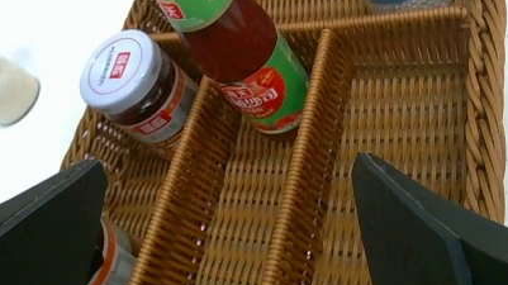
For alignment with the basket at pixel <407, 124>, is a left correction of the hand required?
no
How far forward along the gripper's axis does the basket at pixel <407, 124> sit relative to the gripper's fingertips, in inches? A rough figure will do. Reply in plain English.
The remaining forward travel before the fingers are even with the basket at pixel <407, 124> is 4 in.
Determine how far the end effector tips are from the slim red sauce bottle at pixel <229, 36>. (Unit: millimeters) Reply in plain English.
The slim red sauce bottle at pixel <229, 36> lies roughly 135 mm from the fingertips.
